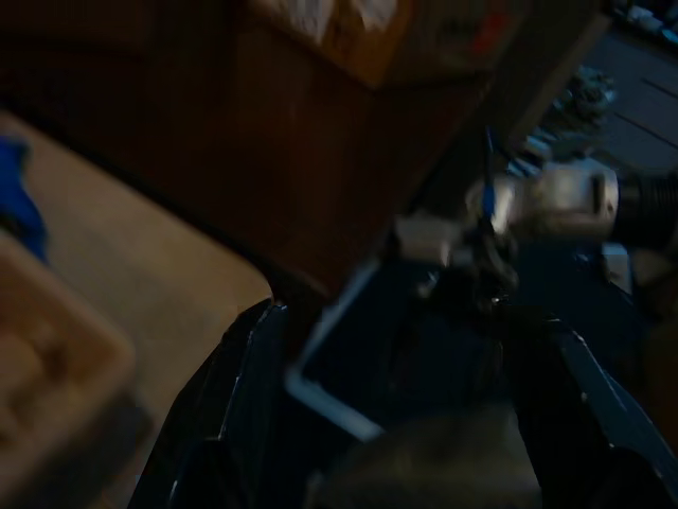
[request] Could you work out the distance between the surface at x=601, y=436 and the surface at x=161, y=308, in centimeters? Format: JSON
[reply] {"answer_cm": 20.2}
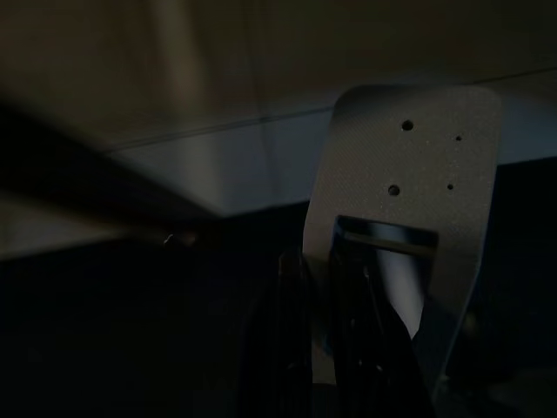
[request] Could you work out the distance between the surface at x=329, y=216 and the surface at x=359, y=216, in centimeters? Format: JSON
[reply] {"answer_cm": 0.9}
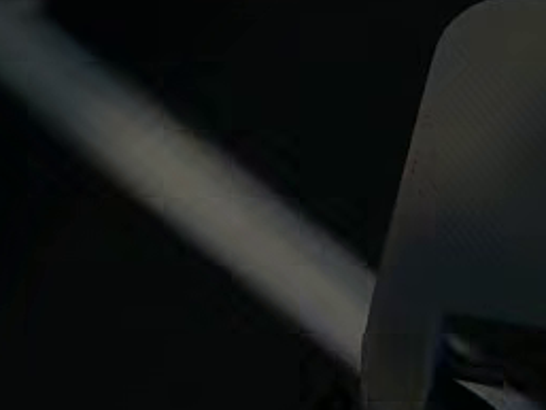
[request] Could you work out the distance between the surface at x=164, y=168 and the surface at x=213, y=171, in centimeters? Format: JSON
[reply] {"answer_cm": 3.8}
